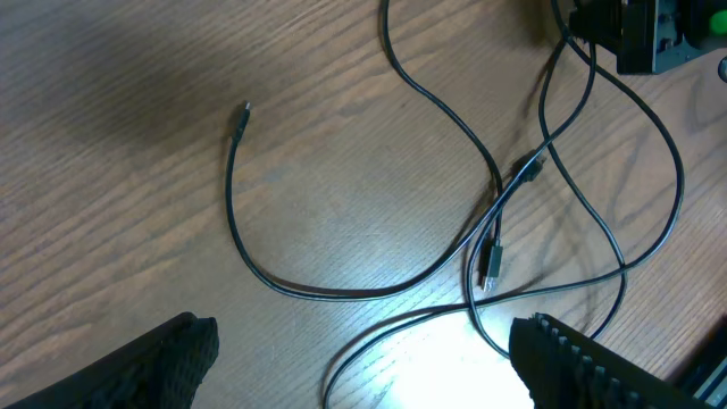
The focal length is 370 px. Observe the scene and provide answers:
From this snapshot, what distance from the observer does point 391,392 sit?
303 mm

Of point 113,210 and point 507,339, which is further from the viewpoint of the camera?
point 507,339

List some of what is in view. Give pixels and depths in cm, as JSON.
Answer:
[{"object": "table", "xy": [423, 366], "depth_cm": 30.9}]

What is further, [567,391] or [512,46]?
[512,46]

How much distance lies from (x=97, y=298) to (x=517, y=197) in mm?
345

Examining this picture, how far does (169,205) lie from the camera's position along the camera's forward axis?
0.275 meters

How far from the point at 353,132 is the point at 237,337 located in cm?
18.5

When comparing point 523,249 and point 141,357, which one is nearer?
point 141,357

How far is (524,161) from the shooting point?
332 millimetres

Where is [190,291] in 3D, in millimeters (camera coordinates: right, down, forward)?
(-132, 65, 276)

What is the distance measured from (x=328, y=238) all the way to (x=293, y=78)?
5.15 inches

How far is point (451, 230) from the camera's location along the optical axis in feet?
1.040

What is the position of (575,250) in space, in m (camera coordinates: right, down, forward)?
(0.194, 0.042, 0.340)

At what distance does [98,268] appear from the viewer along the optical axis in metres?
0.265

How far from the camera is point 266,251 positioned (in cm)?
28.8

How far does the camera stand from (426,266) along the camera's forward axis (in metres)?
0.312

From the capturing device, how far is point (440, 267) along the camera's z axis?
0.314 m

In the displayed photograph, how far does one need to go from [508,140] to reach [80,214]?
1.137 ft
